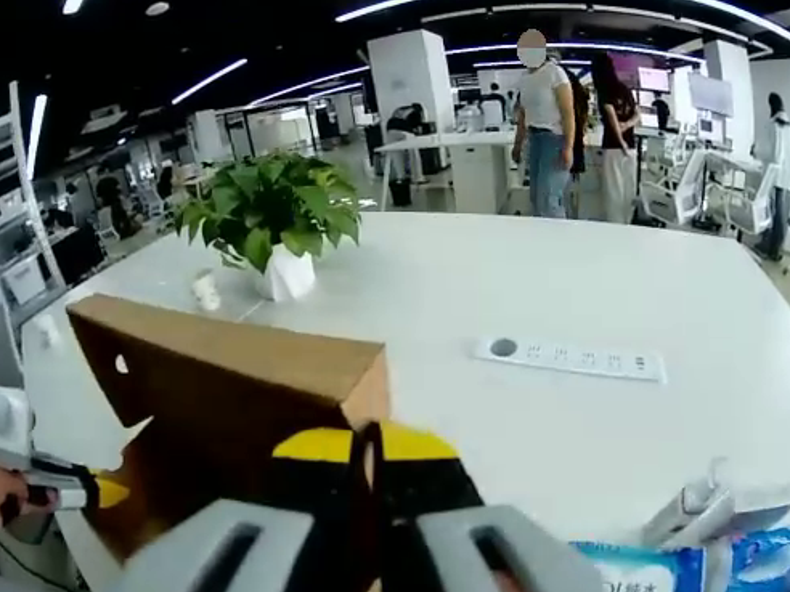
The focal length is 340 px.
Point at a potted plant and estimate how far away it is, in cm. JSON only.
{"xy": [270, 212], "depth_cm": 58.8}
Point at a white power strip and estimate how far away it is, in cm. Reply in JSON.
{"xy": [644, 366], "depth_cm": 33.4}
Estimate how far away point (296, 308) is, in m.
0.660
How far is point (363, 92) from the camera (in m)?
5.538
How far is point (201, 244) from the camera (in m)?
1.246
